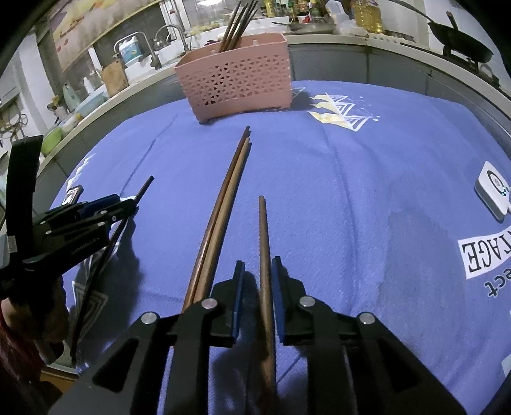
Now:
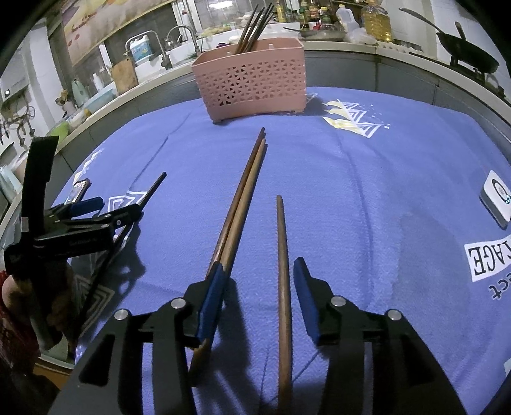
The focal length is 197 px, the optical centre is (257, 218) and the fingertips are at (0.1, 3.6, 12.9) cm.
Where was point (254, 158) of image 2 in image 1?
[237, 157]
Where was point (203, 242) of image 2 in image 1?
[189, 245]
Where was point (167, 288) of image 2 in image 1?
[156, 293]
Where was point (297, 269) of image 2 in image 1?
[273, 269]
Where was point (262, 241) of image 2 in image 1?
[245, 243]
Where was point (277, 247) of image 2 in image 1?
[259, 249]
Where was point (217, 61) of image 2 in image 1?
[200, 61]
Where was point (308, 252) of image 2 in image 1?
[290, 254]
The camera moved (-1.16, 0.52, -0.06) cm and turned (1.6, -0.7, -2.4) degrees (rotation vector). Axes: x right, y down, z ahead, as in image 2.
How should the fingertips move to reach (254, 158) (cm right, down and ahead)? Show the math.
Same point in image 1: (237, 157)
Lens distortion: small
Corrected for the turn = (237, 157) rotated by (-1.6, 0.7, 2.4) degrees = (242, 162)
Parallax in x = 242 − 254 = -12 px
Pixels from centre = 242 − 257 = -15 px
Depth = (focal length × move right − pixels from centre × move ahead) ÷ parallax = (197 × (-1.16) − (-15) × (-0.06)) ÷ (-12) = (-228.52 − 0.9) ÷ (-12) = -229.42 ÷ (-12) = 19.1 cm
Right of the camera ≈ -0.3 cm
Down from the camera ≈ -6.1 cm
From the fingertips = (right, down, depth) − fingertips = (-0.3, -6.1, 19.1) − (0.1, 3.6, 12.9) = (-0.4, -9.7, 6.2) cm
Would the fingertips close on that exact spot? no
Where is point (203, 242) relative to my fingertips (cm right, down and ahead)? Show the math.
Same point in image 1: (189, 245)
Lens distortion: too large to triangulate
Depth ≈ 15.2 cm
Right of the camera = (x − centre x) × depth ÷ focal length = (203 − 257) × 15.2 ÷ 197 = -4.2 cm
Down from the camera = (y − centre y) × depth ÷ focal length = (242 − 218) × 15.2 ÷ 197 = 1.9 cm
From the fingertips = (right, down, depth) − fingertips = (-4.2, 1.9, 15.2) − (0.1, 3.6, 12.9) = (-4.3, -1.7, 2.3) cm
Would the fingertips close on that exact spot? no
